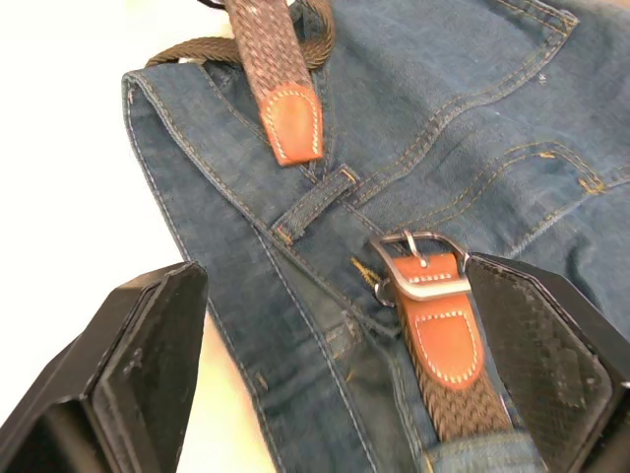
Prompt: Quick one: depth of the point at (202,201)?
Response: 16.2 cm

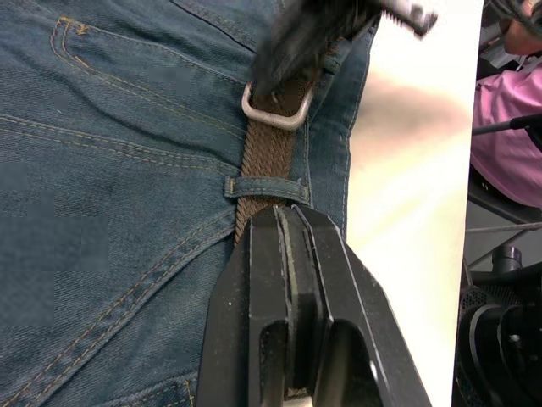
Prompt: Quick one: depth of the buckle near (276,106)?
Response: 20.0 cm

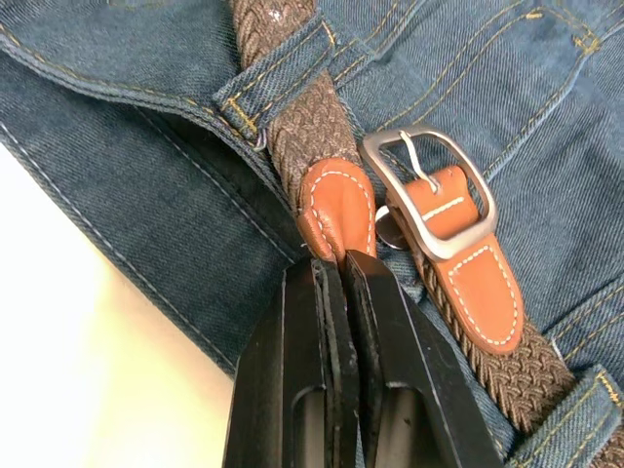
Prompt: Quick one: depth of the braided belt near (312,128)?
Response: 10.0 cm

